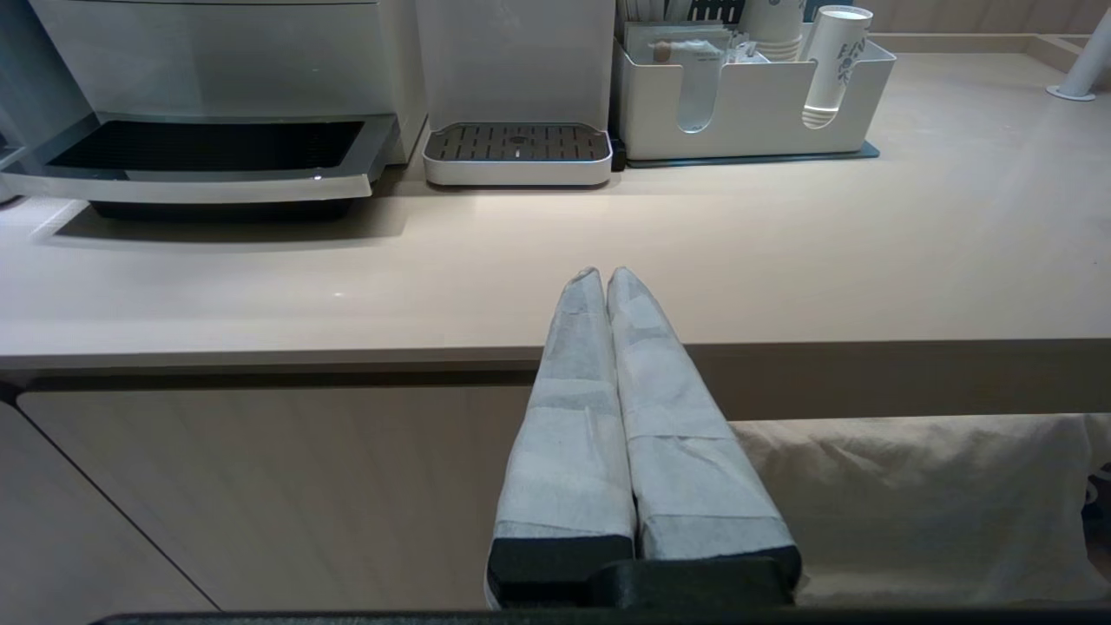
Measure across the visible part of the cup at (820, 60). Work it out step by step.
Actual span ≈ 5.3 cm
Edge pixels: (802, 53), (851, 73)
Apparent span = √((851 - 802)² + (73 - 53)²) = 53 px
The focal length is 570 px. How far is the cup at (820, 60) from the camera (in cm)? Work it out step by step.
Depth = focal length × actual span / apparent span = 570 × 5.3 / 53 = 57.0 cm
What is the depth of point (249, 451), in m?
0.464
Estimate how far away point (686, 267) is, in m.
0.470
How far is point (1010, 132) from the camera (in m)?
0.693
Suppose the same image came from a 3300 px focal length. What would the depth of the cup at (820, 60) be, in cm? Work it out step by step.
Depth = focal length × actual span / apparent span = 3300 × 5.3 / 53 = 330.0 cm
